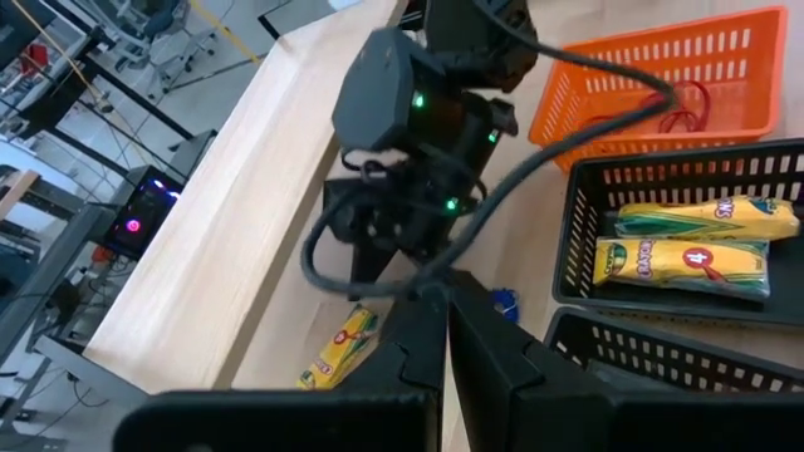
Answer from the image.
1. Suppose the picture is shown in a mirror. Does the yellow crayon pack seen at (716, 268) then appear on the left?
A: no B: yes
B
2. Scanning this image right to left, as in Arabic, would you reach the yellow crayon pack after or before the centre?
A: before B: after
A
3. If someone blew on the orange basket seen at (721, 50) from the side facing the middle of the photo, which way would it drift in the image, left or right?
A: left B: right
B
